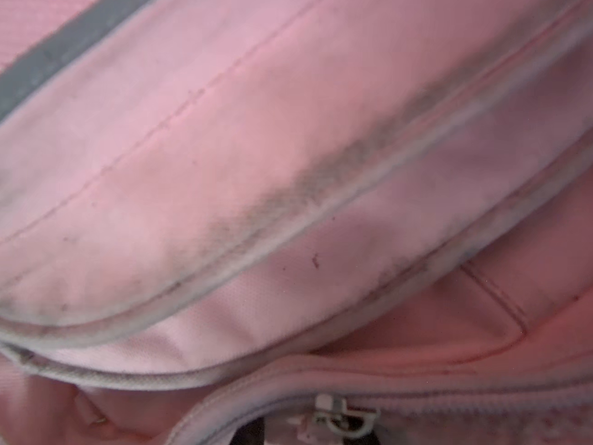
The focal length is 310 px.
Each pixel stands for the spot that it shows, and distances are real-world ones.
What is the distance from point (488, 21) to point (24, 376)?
0.147 meters

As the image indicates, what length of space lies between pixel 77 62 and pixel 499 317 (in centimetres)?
12.1

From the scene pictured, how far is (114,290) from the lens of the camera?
0.075m

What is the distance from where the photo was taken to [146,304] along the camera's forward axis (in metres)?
0.075

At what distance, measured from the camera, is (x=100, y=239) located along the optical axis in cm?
7.3

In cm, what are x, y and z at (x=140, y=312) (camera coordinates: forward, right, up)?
(7.6, -3.9, -2.1)

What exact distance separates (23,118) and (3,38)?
15mm

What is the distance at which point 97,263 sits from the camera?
7.5 cm

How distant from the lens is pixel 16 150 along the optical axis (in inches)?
2.76

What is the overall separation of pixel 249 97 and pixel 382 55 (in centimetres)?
3.0

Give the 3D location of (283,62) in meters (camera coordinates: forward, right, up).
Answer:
(0.068, -0.003, 0.031)

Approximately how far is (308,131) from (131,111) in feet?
0.127

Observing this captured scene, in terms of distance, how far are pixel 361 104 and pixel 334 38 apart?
14 millimetres

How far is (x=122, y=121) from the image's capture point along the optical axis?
0.228 ft

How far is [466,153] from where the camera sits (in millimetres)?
73

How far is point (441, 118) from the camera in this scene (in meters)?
0.069

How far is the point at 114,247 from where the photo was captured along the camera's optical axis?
7.4 cm

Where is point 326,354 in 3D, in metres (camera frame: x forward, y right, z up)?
(0.086, 0.009, -0.036)
